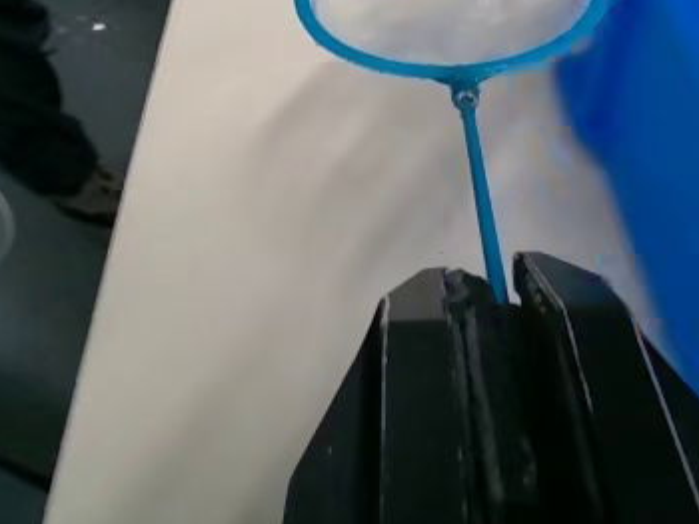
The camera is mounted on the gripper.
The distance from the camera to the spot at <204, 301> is 0.221 m.
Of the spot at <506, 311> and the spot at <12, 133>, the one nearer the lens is the spot at <506, 311>.
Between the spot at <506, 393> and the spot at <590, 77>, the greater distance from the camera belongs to the spot at <590, 77>.
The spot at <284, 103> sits 0.267 m from the camera.
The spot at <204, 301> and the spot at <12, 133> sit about 0.889 m from each other.
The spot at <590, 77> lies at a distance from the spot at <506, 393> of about 0.200 m.
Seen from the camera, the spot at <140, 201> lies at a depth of 0.240 m.
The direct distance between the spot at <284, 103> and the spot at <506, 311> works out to 0.201 m.
